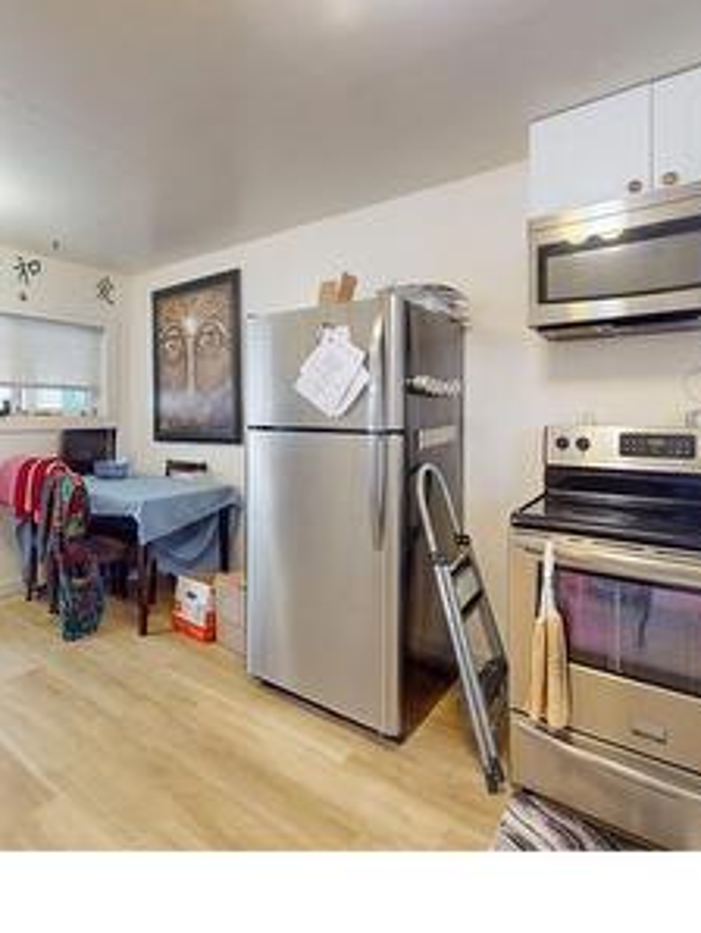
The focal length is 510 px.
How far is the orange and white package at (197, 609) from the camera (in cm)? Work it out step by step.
Endpoints: (194, 576), (194, 640)
Actual span ≈ 33.5 cm
Apparent span = 640 − 576 = 64 px
Depth = focal length × actual span / apparent span = 510 × 33.5 / 64 = 267.0 cm
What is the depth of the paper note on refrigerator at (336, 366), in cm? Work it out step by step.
Endpoints: (348, 327), (304, 401)
Actual span ≈ 31.5 cm
Apparent span = √((348 − 304)² + (401 − 327)²) = 86 px
Depth = focal length × actual span / apparent span = 510 × 31.5 / 86 = 186.8 cm
